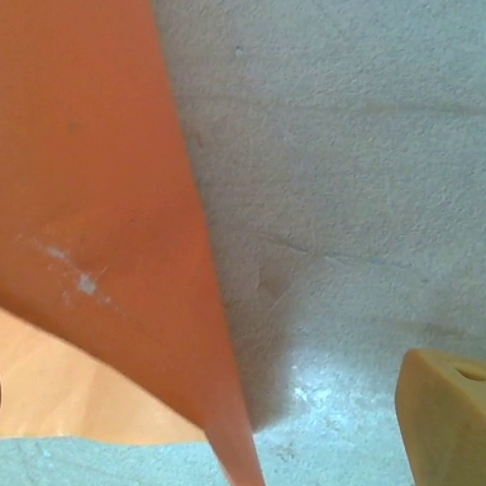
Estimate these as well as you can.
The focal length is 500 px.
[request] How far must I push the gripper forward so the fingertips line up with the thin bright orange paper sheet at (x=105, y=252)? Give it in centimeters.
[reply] 2.3cm
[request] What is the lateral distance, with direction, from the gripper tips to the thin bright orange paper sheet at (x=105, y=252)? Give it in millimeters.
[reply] 20mm left
